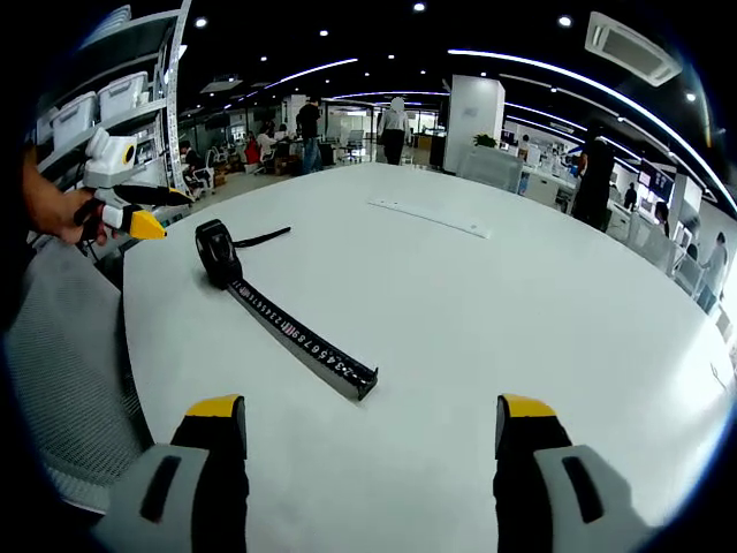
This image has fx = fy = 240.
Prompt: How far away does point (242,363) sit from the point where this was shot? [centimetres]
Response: 20.4 centimetres.

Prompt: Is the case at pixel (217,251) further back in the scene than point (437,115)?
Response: No.

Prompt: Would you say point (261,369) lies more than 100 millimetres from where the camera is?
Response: Yes.

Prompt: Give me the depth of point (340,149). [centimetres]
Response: 489.1 centimetres.

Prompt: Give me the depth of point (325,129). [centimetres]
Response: 502.5 centimetres.

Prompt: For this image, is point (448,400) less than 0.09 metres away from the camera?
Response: No.

